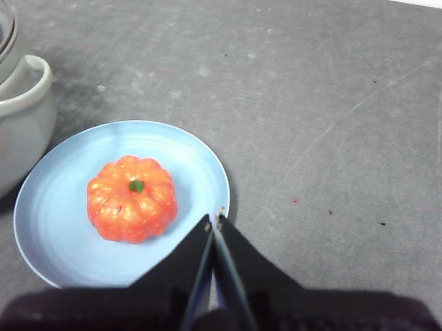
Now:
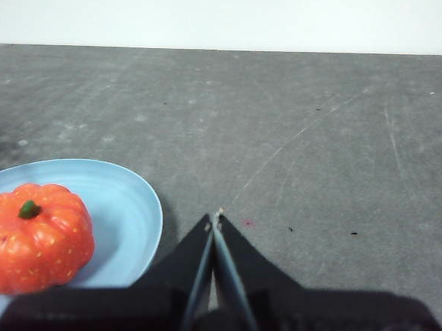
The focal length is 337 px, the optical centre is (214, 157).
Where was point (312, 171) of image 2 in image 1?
[358, 156]
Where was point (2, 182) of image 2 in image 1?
[96, 136]
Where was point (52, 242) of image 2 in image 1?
[154, 213]
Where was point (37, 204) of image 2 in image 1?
[141, 180]
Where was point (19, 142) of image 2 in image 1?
[98, 88]
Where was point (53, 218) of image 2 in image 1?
[154, 194]
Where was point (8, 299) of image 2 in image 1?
[114, 241]
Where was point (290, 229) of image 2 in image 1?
[330, 212]
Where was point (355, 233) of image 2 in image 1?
[383, 224]
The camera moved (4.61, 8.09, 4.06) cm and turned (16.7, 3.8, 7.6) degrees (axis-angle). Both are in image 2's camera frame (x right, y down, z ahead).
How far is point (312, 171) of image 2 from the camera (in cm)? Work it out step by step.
Same point in image 1: (358, 156)
Lens distortion: small
Without the rotation = (358, 156) rotated by (-16.7, -3.8, -7.6) degrees = (342, 237)
Shift in y = 237 - 171 = 66 px
Pixels from centre = 237 - 157 = 80 px
Depth = (focal length × move down - pixels from centre × move ahead) / shift = (337 × 8.09 - 80 × 4.06) / 66 = (2726.33 - 324.8) / 66 = 2401.53 / 66 = 36.4 cm
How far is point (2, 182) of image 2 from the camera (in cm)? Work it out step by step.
Same point in image 1: (96, 136)
Lens distortion: small
Without the rotation = (96, 136) rotated by (-16.7, -3.8, -7.6) degrees = (71, 255)
Shift in y = 255 - 182 = 73 px
Pixels from centre = 255 - 157 = 98 px
Depth = (focal length × move down - pixels from centre × move ahead) / shift = (337 × 8.09 - 98 × 4.06) / 73 = (2726.33 - 397.88) / 73 = 2328.45 / 73 = 31.9 cm
